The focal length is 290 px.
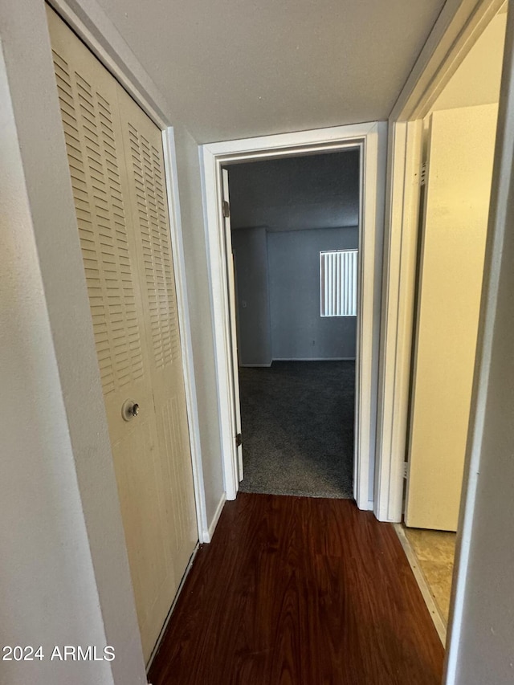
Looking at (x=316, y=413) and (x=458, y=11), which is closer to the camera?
(x=458, y=11)

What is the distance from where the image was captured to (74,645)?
71 centimetres

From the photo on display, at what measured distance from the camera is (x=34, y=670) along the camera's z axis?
691 mm

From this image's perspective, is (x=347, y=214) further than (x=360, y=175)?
Yes

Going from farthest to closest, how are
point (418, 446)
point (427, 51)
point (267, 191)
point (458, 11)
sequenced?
point (267, 191)
point (418, 446)
point (427, 51)
point (458, 11)

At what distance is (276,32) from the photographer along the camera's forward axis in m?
0.87

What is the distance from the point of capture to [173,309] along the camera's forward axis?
129 cm

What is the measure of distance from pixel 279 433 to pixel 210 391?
1.26 m

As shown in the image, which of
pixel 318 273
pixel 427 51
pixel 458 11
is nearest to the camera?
pixel 458 11

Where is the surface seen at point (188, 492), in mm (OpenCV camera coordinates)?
(-335, 733, 1406)

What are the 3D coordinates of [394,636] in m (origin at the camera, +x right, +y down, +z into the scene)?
(0.52, 1.12, 1.10)

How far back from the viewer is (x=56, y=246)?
1.94 feet

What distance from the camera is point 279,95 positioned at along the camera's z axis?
1158 mm

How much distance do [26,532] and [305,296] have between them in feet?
16.4

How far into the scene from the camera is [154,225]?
1.15 metres

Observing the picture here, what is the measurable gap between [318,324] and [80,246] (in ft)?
16.0

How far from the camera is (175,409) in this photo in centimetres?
129

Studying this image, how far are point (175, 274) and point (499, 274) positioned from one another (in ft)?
3.72

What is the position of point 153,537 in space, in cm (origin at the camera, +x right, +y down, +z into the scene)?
(-39, 73, 108)

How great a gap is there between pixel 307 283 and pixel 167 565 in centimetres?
466

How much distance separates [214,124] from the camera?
4.41 feet

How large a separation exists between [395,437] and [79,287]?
5.13 ft

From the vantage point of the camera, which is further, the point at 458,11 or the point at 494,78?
the point at 494,78
